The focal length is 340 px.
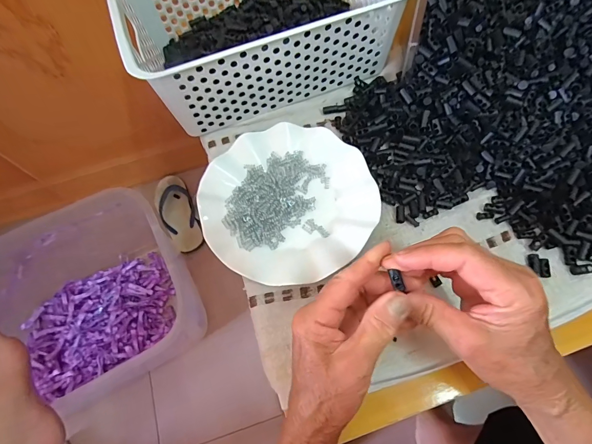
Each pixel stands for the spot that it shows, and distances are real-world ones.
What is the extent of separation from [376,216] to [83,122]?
2.305 ft

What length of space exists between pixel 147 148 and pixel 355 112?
2.113 feet

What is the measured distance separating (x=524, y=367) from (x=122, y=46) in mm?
431

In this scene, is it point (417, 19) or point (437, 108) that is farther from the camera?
point (437, 108)

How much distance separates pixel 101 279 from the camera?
0.83 metres

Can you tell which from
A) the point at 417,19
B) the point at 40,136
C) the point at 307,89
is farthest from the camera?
the point at 40,136

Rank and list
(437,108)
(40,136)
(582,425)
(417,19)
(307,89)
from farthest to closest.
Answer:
(40,136) → (307,89) → (437,108) → (417,19) → (582,425)

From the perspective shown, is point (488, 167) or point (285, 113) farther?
point (285, 113)

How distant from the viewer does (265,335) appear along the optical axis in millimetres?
322

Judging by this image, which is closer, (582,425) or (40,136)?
(582,425)

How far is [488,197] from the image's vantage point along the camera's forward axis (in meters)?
0.36

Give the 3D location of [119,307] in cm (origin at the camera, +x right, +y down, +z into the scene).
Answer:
(-41.6, 20.1, 79.2)

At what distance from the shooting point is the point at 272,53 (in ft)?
1.12

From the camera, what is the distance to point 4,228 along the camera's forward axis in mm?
890

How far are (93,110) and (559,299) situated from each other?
2.768 feet

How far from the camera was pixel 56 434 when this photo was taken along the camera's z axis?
0.48m

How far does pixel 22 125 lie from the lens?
2.218 ft

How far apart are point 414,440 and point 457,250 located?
0.65 meters

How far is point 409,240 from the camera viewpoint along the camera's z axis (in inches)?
13.91

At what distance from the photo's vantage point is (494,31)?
359 millimetres

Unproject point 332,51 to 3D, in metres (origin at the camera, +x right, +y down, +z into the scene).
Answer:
(0.040, -0.188, 0.371)

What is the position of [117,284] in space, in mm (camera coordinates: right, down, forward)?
(-437, 153, 819)

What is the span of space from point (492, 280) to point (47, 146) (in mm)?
895
